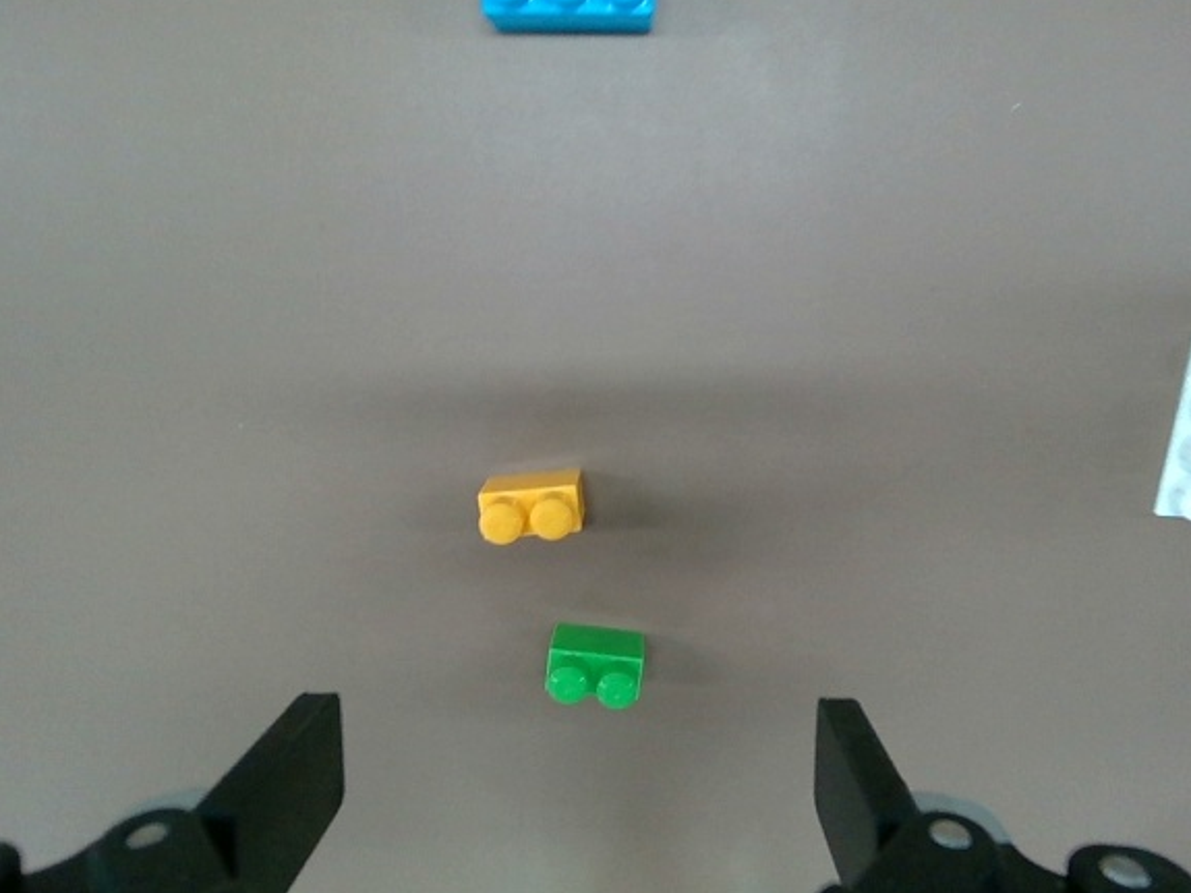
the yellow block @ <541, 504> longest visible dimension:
6.3 cm
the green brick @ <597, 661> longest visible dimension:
6.2 cm
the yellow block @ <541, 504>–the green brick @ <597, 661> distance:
11.6 cm
